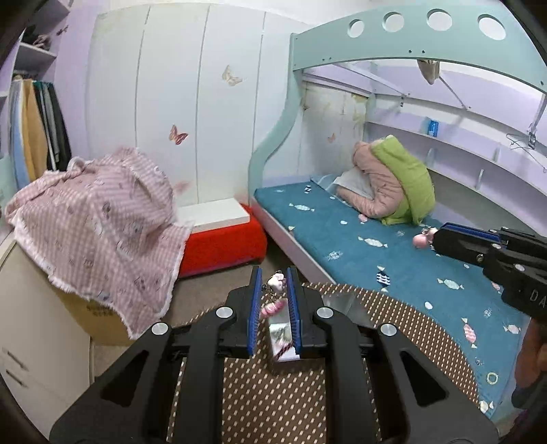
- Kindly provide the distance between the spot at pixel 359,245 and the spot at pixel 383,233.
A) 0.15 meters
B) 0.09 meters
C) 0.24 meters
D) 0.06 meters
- C)
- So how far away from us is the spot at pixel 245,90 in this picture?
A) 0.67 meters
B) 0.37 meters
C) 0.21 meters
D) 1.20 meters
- D)
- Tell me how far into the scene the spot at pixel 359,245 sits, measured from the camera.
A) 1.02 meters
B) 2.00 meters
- A)
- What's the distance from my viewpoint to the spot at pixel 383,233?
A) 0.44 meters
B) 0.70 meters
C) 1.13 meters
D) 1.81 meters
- C)
